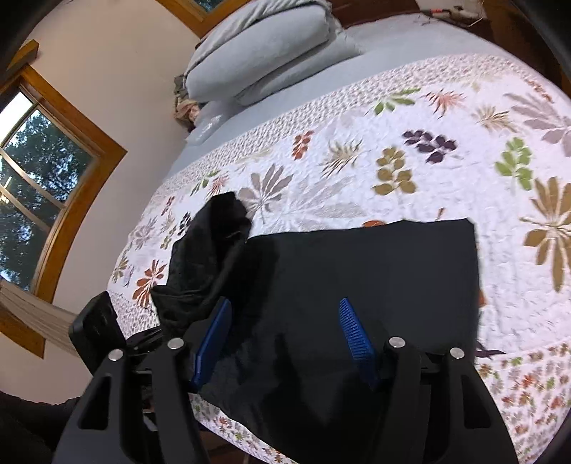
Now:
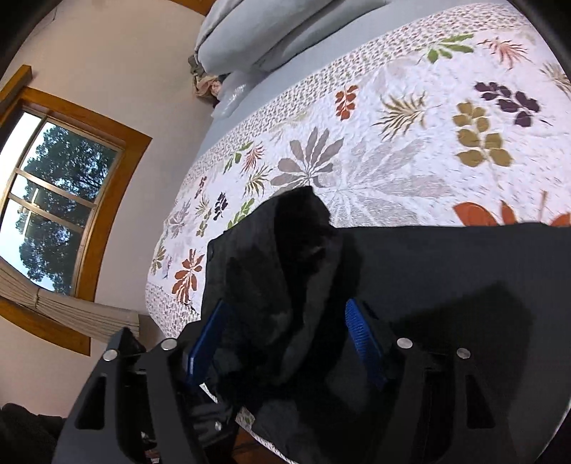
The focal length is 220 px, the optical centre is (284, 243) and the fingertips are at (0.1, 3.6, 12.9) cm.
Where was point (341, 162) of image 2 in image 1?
[288, 192]
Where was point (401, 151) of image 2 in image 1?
[332, 186]
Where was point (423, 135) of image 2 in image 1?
[351, 173]
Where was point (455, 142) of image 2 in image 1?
[374, 178]
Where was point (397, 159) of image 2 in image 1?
[329, 191]
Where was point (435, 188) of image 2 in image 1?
[352, 211]
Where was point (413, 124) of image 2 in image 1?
[346, 165]
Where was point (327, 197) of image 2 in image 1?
[273, 219]
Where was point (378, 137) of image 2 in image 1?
[319, 175]
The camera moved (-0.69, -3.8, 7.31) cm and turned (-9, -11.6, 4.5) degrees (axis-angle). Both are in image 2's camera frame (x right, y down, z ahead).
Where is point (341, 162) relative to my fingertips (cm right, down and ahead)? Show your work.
Same point in image 1: (288, 192)
Lens distortion: too large to triangulate
Depth by eye ~ 28.5 cm
Right of the camera ~ 7.9 cm
Down from the camera ~ -11.3 cm
Offset = (right, down, depth) - fingertips = (7.9, -11.3, 28.5) - (0.1, 3.6, 12.9) = (7.8, -14.9, 15.6) cm
If I closed now, would that point be between the fingertips? no
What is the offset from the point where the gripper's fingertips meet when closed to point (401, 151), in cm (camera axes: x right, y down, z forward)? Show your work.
Same point in image 1: (332, 186)
Lens distortion: too large to triangulate
Depth by eye ~ 20.7 cm
Right of the camera ~ 13.1 cm
Down from the camera ~ -10.3 cm
Offset = (right, down, depth) - fingertips = (13.1, -10.3, 20.7) - (0.1, 3.6, 12.9) = (13.0, -13.9, 7.8) cm
If I closed now, would that point be between the fingertips? no
